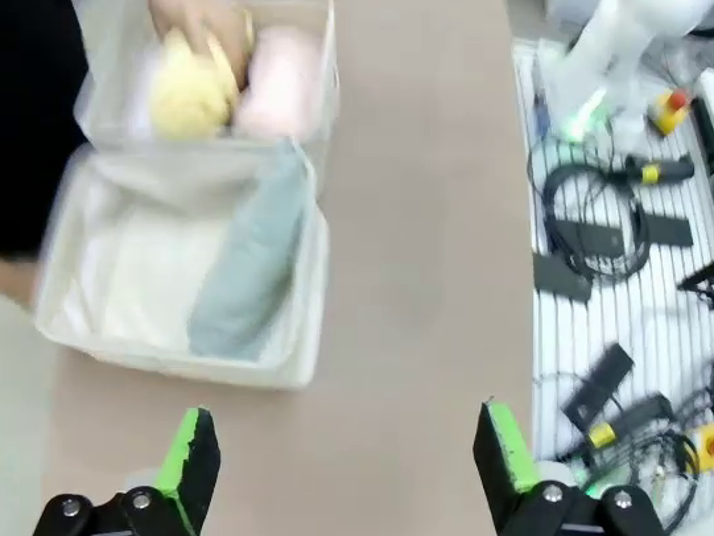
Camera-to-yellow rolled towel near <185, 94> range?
49 cm
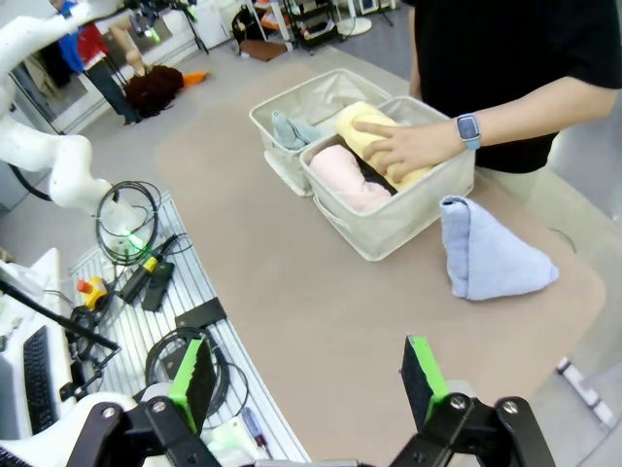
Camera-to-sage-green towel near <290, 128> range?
67 cm
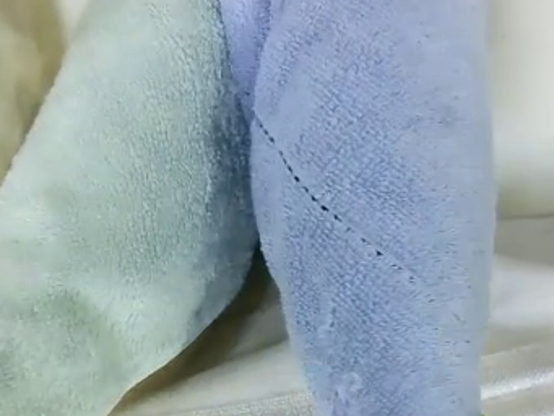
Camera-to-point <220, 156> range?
20 cm
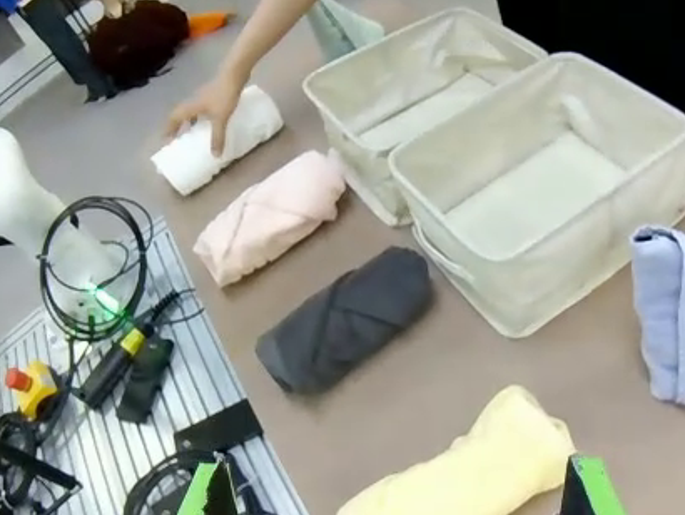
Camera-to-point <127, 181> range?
274 cm
